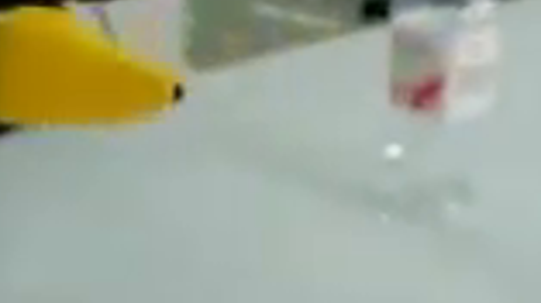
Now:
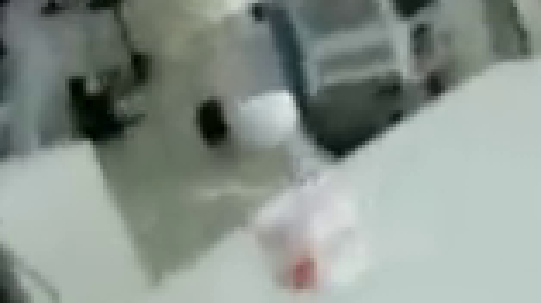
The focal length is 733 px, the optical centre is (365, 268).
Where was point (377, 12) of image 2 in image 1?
out of view
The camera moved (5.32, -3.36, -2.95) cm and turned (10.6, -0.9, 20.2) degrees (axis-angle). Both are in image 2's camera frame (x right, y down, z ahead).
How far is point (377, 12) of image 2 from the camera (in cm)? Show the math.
In image 1: out of view, so can't triangulate
Depth by eye ≈ 311.3 cm
